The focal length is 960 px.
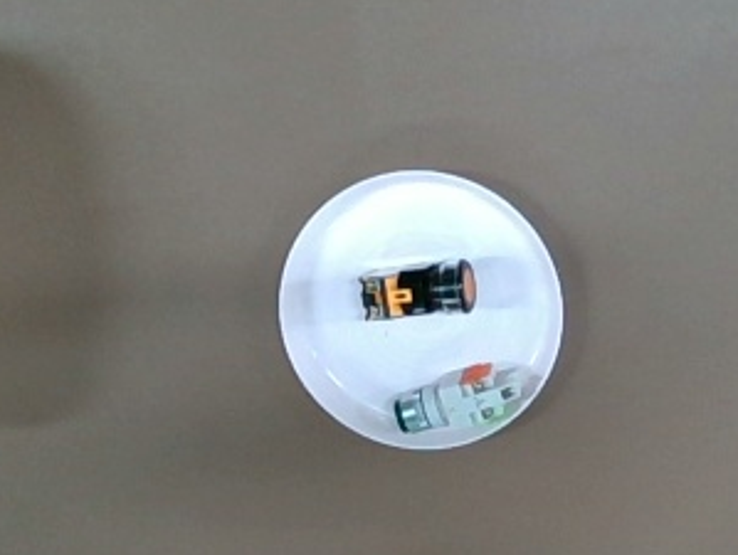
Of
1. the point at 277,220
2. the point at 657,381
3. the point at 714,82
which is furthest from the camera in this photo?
the point at 277,220

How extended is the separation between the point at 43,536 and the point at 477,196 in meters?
0.41

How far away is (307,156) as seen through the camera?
0.64 meters

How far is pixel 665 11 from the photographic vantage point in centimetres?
57.0

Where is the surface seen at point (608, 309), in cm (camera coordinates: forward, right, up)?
(61.0, 15.7, -2.1)

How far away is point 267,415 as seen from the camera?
67.7 cm

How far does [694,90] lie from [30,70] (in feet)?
1.40

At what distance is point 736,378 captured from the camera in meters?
0.60

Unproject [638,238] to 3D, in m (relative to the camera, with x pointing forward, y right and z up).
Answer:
(0.598, 0.173, 0.026)

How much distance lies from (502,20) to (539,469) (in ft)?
0.97

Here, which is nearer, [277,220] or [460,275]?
[460,275]

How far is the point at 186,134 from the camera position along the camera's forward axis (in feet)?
2.14

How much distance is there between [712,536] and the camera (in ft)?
2.04

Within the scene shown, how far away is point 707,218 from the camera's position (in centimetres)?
58.5

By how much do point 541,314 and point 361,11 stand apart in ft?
0.73

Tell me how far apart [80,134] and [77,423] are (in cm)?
20.0

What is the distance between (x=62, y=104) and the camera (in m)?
0.67

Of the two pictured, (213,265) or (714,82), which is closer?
(714,82)

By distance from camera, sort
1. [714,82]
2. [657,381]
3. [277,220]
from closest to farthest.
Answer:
[714,82] < [657,381] < [277,220]

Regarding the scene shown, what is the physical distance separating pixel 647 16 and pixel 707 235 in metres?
0.14

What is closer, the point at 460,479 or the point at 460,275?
the point at 460,275

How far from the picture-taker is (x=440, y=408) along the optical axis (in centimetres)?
61.3

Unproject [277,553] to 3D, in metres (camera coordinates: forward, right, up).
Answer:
(0.694, -0.063, -0.197)
